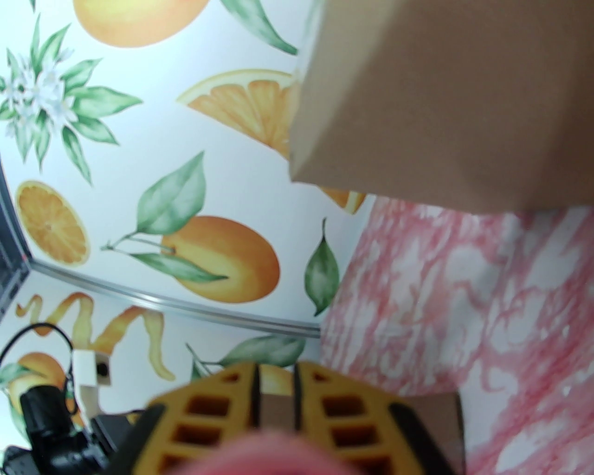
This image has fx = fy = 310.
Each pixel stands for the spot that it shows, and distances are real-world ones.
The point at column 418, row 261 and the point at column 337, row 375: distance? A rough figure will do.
28 cm.
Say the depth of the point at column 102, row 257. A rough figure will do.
72 cm.
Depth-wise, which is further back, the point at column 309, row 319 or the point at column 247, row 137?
The point at column 309, row 319.
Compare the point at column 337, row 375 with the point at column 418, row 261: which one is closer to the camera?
The point at column 337, row 375.
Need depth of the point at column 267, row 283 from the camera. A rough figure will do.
71 cm.
